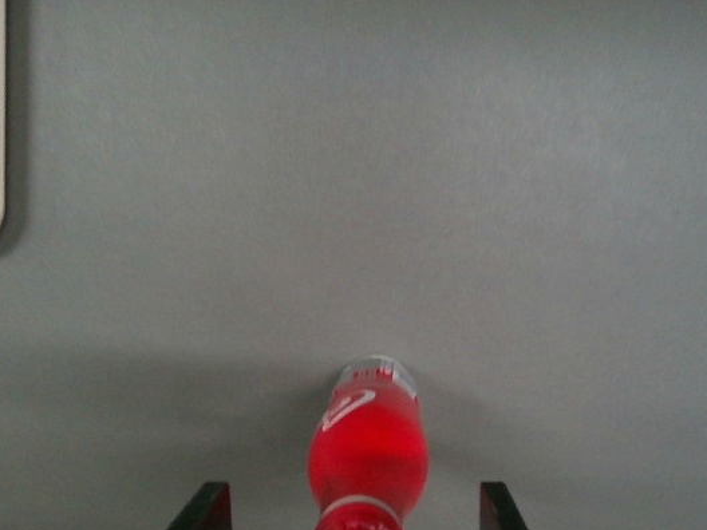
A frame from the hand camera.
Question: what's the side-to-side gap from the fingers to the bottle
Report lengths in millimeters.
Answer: right 4

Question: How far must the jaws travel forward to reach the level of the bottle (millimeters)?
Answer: 39

